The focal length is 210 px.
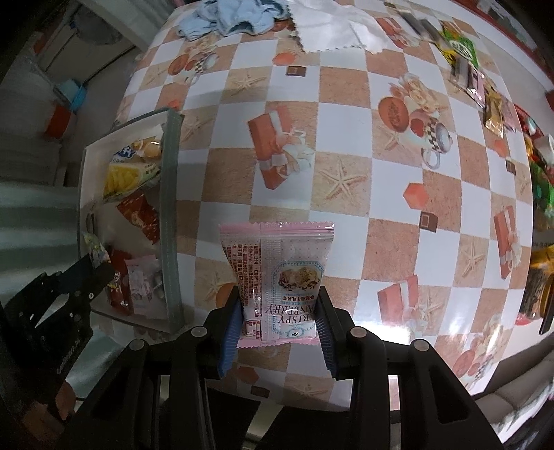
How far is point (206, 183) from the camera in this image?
0.226m

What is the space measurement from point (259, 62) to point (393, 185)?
0.219 metres

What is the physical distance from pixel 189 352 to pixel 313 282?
2.58 inches

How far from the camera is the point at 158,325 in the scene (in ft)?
0.777

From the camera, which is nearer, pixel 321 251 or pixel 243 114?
pixel 321 251

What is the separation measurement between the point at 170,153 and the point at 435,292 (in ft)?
1.117

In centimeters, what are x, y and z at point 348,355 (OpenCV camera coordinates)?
(2.9, 4.3, 6.8)

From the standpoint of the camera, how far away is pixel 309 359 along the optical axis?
0.216m

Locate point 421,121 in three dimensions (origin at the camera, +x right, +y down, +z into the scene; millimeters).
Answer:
(167, -132, 164)

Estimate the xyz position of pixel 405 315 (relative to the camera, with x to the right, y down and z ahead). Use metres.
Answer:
(0.145, 0.079, 0.185)

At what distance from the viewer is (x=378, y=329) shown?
0.635 feet

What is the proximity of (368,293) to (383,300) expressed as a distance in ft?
0.064

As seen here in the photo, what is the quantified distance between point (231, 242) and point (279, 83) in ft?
0.699

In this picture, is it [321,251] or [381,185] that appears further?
[381,185]

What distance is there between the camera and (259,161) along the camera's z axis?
0.690 ft

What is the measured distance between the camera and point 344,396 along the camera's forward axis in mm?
206

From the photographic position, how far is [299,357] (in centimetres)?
21.8

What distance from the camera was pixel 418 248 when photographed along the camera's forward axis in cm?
17.8

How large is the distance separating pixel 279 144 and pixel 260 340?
0.595ft

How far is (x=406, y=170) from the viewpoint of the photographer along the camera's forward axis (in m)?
0.175
